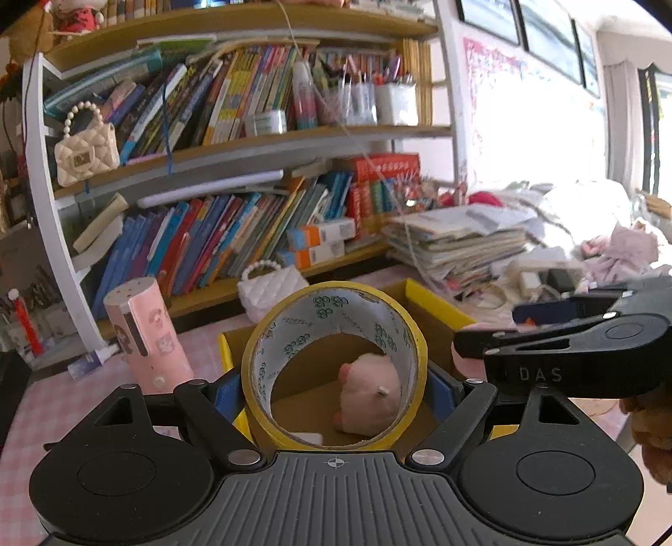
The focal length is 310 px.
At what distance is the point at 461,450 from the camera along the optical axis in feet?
0.205

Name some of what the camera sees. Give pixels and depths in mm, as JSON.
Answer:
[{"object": "white quilted purse", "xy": [273, 286], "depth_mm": 575}, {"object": "open yellow cardboard box", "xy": [420, 294], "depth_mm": 367}, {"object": "full bookshelf", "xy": [252, 139], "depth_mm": 525}, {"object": "pink plush toy", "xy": [370, 395], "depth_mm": 278}, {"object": "yellow tape roll", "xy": [336, 294], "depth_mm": 145}, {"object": "pink cylinder", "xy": [143, 332], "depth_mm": 337}]

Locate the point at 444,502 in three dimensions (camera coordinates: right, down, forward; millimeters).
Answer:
(20, 39, 46)

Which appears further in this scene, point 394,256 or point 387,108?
point 394,256

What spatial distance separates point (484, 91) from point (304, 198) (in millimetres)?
1081

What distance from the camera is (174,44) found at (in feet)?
1.258

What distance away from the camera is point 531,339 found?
0.123 m

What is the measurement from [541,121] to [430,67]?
1.192 m

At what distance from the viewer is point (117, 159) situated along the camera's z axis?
1.379 ft

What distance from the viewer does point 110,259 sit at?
518 mm

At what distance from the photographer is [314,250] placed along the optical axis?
2.215 ft

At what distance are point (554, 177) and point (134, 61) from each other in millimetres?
2118

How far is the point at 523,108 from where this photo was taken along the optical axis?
124.1 cm

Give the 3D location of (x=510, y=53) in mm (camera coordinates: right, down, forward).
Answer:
(887, -1219, 1083)

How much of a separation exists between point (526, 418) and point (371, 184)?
30.56 inches

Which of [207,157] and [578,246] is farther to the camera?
[578,246]

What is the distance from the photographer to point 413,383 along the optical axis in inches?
4.66

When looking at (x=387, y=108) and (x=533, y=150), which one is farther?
(x=533, y=150)
